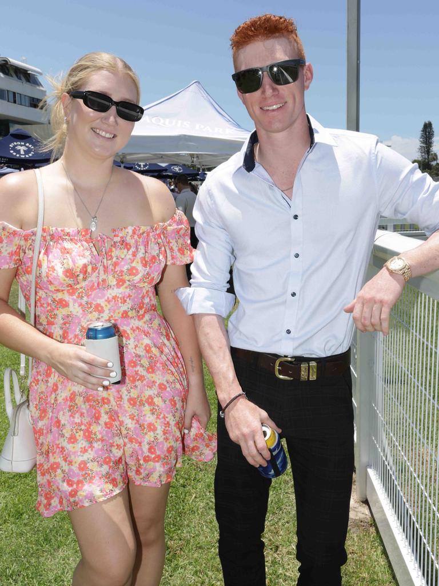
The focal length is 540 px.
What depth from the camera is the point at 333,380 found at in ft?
6.82

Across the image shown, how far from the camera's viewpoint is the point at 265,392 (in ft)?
6.84

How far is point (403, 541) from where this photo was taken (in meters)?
2.53

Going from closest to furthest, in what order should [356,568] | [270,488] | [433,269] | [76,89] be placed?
[433,269] → [76,89] → [356,568] → [270,488]

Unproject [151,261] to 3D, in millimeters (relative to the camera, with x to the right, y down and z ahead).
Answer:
(-264, -121, 2109)

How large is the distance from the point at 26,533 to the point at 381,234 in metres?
2.83

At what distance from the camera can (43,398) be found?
2049mm

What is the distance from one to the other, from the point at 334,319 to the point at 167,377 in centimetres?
68

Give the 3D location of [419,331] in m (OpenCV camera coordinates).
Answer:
(0.75, 0.14, 2.03)

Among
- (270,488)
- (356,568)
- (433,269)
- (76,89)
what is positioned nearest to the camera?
(433,269)

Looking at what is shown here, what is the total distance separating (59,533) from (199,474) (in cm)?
109

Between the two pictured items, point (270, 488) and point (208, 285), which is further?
point (270, 488)

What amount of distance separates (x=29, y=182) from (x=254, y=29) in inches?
39.2

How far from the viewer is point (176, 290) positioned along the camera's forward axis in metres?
2.26

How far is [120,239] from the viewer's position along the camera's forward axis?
2082 mm

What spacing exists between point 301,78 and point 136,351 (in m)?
1.22

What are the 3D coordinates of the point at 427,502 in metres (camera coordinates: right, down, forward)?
(0.80, 0.80, 2.08)

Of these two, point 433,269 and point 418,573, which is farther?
point 418,573

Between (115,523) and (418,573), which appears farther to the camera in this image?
(418,573)

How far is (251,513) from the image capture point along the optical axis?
7.16ft

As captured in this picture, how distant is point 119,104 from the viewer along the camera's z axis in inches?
82.0

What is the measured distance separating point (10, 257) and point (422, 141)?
61.4 metres

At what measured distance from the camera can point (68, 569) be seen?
3.06 m
